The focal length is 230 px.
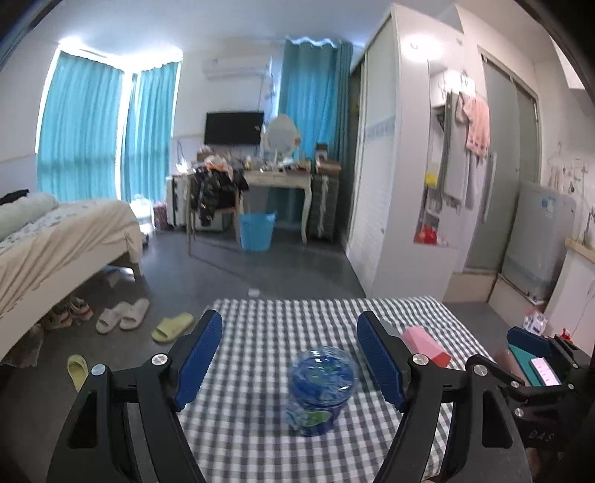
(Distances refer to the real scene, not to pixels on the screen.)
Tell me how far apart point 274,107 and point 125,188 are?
8.204ft

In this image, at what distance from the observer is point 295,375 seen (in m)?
0.197

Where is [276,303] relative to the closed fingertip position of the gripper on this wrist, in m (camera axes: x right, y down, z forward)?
(-0.026, 0.070, 0.351)

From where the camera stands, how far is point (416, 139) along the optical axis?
1.000 m

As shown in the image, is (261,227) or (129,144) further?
(129,144)

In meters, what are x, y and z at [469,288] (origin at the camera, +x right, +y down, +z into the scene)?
(1.401, 0.260, 1.357)

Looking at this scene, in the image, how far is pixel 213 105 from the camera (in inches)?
90.69

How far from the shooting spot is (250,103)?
2.291 meters

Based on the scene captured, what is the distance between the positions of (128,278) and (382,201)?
1854 millimetres

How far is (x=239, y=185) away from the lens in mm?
1864

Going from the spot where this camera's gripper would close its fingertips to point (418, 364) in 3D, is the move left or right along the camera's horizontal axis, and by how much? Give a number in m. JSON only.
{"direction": "right", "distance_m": 0.047}

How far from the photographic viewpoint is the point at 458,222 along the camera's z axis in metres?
1.206

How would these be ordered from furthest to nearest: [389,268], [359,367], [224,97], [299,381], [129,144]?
1. [129,144]
2. [224,97]
3. [389,268]
4. [359,367]
5. [299,381]

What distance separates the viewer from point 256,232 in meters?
2.024

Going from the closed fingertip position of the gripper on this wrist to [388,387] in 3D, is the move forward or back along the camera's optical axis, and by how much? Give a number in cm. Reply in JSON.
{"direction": "back", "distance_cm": 6.4}

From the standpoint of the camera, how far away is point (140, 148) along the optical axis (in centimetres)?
259.4

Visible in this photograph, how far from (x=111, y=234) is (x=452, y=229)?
85.50 inches

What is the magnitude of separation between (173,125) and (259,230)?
6.678ft

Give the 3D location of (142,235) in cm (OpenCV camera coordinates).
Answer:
(-154.8, -20.5, 206.4)

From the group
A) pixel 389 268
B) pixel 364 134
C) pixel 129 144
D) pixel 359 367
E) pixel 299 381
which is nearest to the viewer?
pixel 299 381

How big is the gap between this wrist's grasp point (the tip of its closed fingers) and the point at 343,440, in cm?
21.9

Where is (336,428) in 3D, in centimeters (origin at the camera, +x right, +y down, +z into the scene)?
(6.0, 22.2, 22.6)

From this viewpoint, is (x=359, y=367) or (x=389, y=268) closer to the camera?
(x=359, y=367)

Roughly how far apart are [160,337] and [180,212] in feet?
6.048

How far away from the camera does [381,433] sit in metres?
0.211

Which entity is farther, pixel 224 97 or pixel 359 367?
pixel 224 97

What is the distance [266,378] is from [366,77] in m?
2.251
